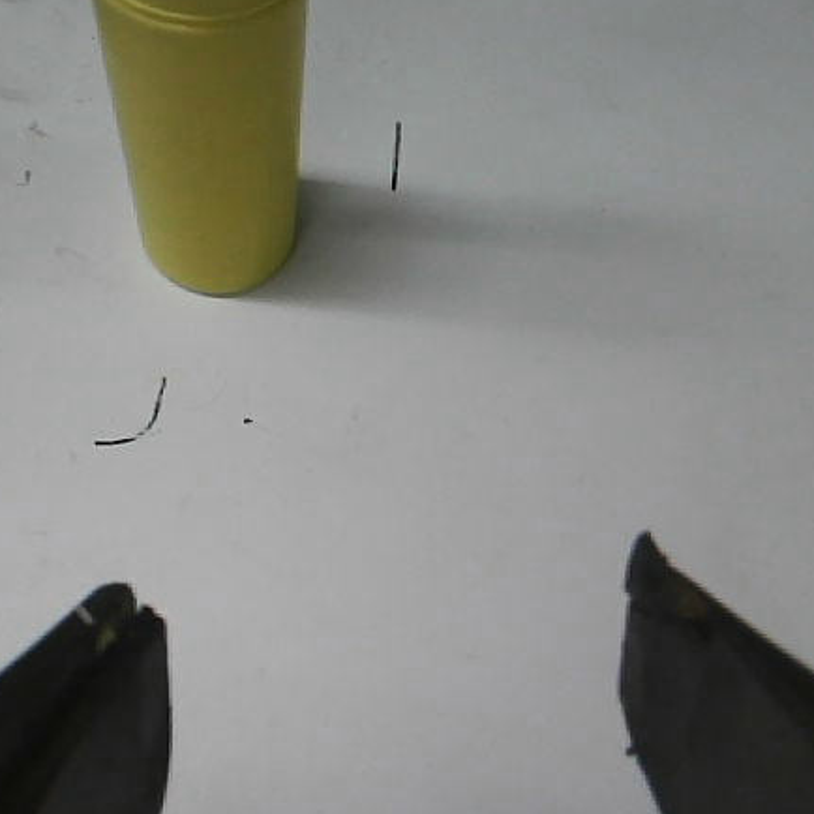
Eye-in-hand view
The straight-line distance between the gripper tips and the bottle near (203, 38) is 0.20 m.
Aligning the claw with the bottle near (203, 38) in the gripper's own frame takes 0.05 m to the left and 0.07 m up.
